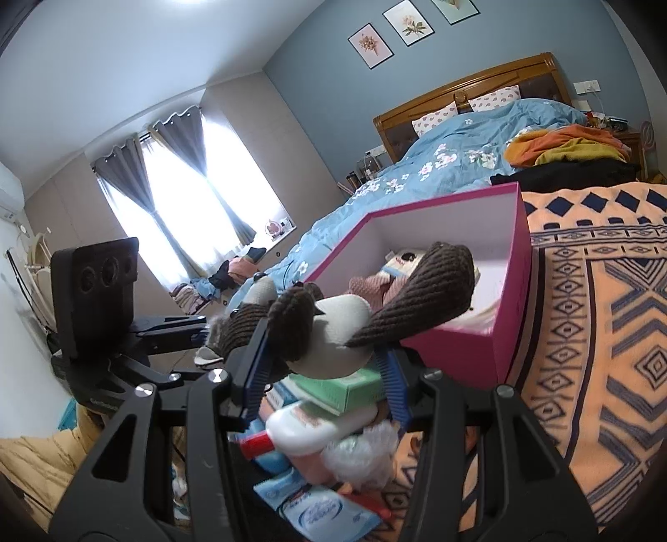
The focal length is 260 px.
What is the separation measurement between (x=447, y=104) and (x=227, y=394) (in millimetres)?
2219

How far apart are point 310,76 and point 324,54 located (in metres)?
0.33

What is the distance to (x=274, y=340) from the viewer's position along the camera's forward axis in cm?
9.9

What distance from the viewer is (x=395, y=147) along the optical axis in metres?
2.17

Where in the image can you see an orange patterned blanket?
[605, 334]

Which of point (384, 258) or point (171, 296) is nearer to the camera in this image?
point (384, 258)

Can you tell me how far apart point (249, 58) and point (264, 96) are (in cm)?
54.1

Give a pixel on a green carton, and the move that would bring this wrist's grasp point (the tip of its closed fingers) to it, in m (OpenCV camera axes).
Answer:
(346,388), offset (0.020, 0.079, 0.084)

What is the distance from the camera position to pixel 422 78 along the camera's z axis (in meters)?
1.62

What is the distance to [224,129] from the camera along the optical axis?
2421 millimetres

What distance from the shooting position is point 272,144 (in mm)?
2623

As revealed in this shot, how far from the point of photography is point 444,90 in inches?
60.99

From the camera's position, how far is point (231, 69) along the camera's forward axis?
6.932ft

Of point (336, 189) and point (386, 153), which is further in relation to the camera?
point (336, 189)

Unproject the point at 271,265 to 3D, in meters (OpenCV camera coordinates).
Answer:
(-0.524, 0.039, 2.572)

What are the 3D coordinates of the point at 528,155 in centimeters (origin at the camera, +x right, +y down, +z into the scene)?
(72.6, -37.3, 62.8)

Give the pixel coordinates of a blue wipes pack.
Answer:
(317, 509)

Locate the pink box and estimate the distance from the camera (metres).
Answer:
[459,355], 0.182 metres

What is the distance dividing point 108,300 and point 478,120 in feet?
5.95

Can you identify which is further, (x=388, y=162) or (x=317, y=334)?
(x=388, y=162)

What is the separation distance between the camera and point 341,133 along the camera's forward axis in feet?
8.44
